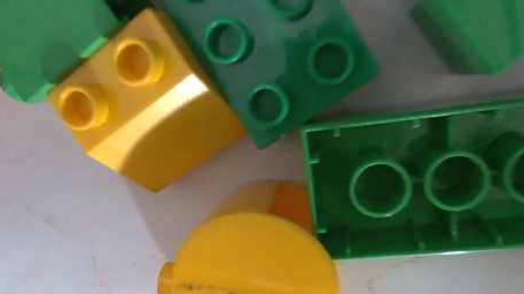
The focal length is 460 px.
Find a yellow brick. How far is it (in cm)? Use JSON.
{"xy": [142, 108], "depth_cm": 9.6}
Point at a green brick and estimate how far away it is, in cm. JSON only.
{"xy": [252, 4], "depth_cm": 9.3}
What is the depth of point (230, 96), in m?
0.101
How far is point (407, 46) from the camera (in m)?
0.110
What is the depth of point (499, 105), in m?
0.089
